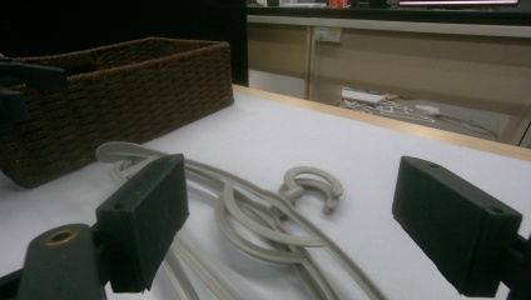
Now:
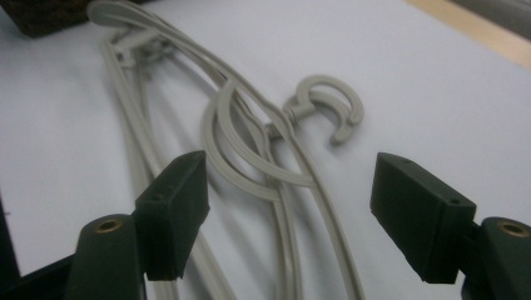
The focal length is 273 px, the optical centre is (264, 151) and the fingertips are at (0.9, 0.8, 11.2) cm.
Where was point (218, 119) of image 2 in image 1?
[228, 209]
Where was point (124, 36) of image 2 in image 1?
[129, 165]
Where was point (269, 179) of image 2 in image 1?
[290, 247]
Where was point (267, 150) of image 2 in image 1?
[279, 224]
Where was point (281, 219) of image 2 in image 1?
[315, 275]
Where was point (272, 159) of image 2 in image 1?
[285, 231]
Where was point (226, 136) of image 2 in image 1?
[239, 222]
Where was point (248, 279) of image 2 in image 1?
out of view
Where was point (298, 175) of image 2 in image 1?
[309, 238]
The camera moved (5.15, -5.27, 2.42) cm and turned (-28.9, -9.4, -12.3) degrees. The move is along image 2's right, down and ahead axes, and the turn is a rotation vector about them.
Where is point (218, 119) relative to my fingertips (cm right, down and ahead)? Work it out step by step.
In image 1: (228, 209)
Lens distortion: small
Without the rotation = (228, 209) rotated by (28.9, 9.4, 12.3) degrees = (277, 65)
Disparity in x = 277 - 218 = 59 px
Pixels from centre = 277 - 264 = 13 px
Depth = (focal length · move right - pixels from centre · move ahead) / disparity = (273 · 5.15 - 13 · 2.42) / 59 = (1405.95 - 31.46) / 59 = 1374.49 / 59 = 23.3 cm
Right of the camera = (x - centre x) · depth / focal length = (218 - 264) · 23.3 / 273 = -3.9 cm
Down from the camera = (y - centre y) · depth / focal length = (119 - 151) · 23.3 / 273 = -2.7 cm
From the fingertips = (right, down, depth) - fingertips = (-3.9, -2.7, 23.3) - (0.9, 0.8, 11.2) = (-4.8, -3.5, 12.1) cm
Between the fingers? no
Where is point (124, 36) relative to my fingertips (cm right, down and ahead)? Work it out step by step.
In image 1: (129, 165)
Lens distortion: small
Without the rotation = (129, 165) rotated by (28.9, 9.4, 12.3) degrees = (183, -5)
Disparity in x = 183 - 124 = 59 px
Pixels from centre = 183 - 264 = -81 px
Depth = (focal length · move right - pixels from centre · move ahead) / disparity = (273 · 5.15 - (-81) · 2.42) / 59 = (1405.95 - (-196.02)) / 59 = 1601.97 / 59 = 27.2 cm
Right of the camera = (x - centre x) · depth / focal length = (124 - 264) · 27.2 / 273 = -13.9 cm
Down from the camera = (y - centre y) · depth / focal length = (36 - 151) · 27.2 / 273 = -11.5 cm
From the fingertips = (right, down, depth) - fingertips = (-13.9, -11.5, 27.2) - (0.9, 0.8, 11.2) = (-14.8, -12.3, 16.0) cm
Between the fingers? no
